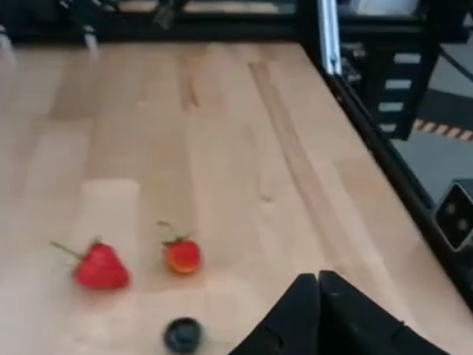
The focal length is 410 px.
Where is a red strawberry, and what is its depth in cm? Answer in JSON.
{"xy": [100, 273], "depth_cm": 27.3}
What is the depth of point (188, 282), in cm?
30.0
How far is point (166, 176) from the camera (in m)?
0.383
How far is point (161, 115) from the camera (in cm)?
46.0
